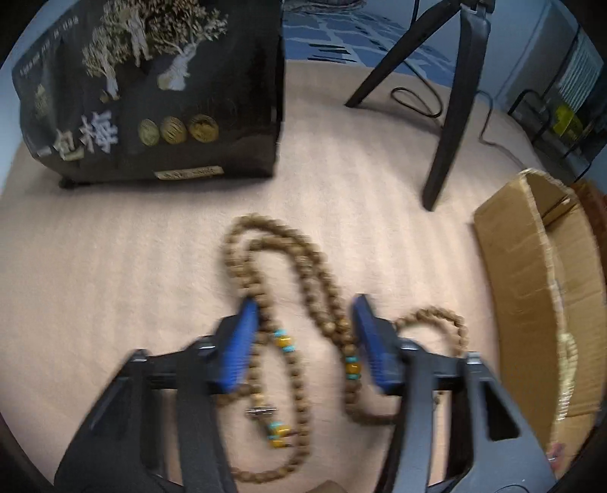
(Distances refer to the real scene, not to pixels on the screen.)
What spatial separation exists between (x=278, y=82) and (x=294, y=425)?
0.167m

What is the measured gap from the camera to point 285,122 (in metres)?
0.178

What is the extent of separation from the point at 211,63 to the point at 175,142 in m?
0.051

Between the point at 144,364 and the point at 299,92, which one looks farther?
the point at 299,92

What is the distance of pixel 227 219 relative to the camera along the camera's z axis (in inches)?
5.26

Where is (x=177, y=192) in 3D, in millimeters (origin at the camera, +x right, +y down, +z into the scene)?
(-85, -31, 138)

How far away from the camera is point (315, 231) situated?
0.136 m

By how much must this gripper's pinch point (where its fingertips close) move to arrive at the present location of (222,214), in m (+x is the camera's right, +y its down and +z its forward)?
(-0.049, -0.050, 0.004)

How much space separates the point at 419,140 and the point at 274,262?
180mm

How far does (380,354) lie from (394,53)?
210 mm

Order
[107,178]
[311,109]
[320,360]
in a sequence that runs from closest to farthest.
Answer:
[320,360] < [107,178] < [311,109]

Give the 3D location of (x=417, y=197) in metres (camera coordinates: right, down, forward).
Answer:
(0.085, -0.031, 0.159)

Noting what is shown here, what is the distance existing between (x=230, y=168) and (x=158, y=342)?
11.0 centimetres

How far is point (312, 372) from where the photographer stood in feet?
0.332

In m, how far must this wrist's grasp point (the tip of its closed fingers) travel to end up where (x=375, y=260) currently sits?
0.047

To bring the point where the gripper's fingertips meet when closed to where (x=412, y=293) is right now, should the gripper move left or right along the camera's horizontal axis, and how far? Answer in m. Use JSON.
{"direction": "right", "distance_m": 0.064}

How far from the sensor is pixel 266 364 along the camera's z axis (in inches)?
3.97

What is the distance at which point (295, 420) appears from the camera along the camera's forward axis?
89mm

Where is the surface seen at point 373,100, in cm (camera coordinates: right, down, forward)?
(7.4, -15.0, 21.4)

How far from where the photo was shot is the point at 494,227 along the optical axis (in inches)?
4.88

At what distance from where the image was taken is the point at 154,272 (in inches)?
4.49

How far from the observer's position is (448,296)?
0.410 feet

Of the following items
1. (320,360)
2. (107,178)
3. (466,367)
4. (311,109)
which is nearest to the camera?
(466,367)

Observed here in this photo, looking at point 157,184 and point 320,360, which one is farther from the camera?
point 157,184

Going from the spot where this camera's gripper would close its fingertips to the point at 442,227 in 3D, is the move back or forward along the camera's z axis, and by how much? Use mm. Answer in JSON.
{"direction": "forward", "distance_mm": 19}

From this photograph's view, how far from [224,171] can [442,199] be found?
0.162 meters
